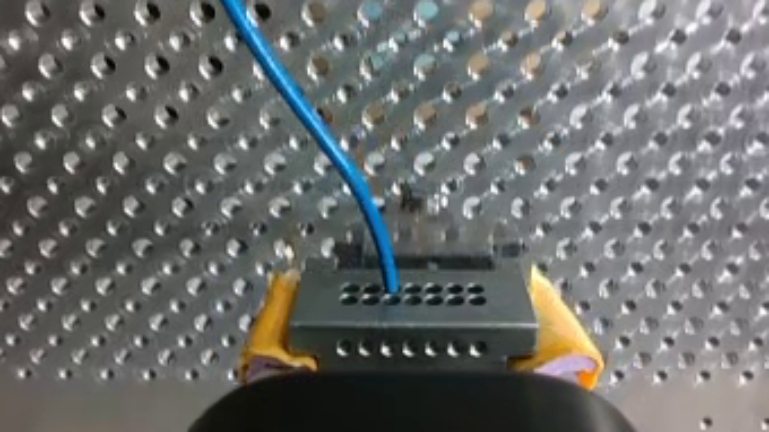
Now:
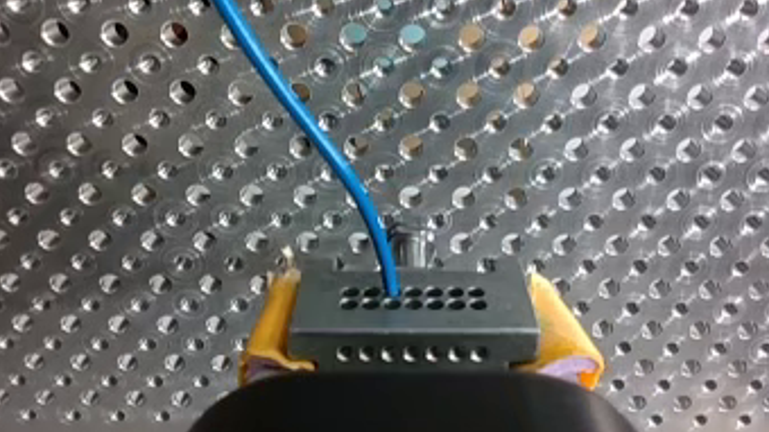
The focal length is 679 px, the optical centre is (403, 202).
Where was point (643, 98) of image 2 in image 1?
[645, 67]
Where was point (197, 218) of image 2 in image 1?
[224, 186]
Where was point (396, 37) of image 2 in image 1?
[411, 12]
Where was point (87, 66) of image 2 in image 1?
[121, 43]
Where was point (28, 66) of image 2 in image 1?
[67, 43]
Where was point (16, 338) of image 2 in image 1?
[54, 300]
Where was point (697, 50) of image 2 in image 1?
[696, 21]
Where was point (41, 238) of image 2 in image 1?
[79, 205]
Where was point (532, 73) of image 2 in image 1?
[539, 44]
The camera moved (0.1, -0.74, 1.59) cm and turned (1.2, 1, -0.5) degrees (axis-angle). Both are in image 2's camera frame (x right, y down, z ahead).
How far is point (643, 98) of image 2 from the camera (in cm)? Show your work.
In image 1: (645, 67)
Lens distortion: small
With the camera's turn undone = (645, 67) rotated by (-1.2, -1, 0.5) degrees = (632, 85)
Shift in y = 85 - 98 = -13 px
Pixels from centre = 85 - 202 = -117 px
Depth = (focal length * move down - pixels from centre * move ahead) / shift = (679 * (-0.74) - (-117) * 1.59) / (-13) = (-502.46 - (-186.03)) / (-13) = -316.43 / (-13) = 24.3 cm
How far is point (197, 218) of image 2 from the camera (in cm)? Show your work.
In image 1: (224, 186)
Lens distortion: small
With the camera's turn undone = (224, 186) rotated by (-1.2, -1, 0.5) degrees = (211, 199)
Shift in y = 199 - 218 = -19 px
Pixels from centre = 199 - 202 = -3 px
Depth = (focal length * move down - pixels from centre * move ahead) / shift = (679 * (-0.74) - (-3) * 1.59) / (-19) = (-502.46 - (-4.77)) / (-19) = -497.69 / (-19) = 26.2 cm
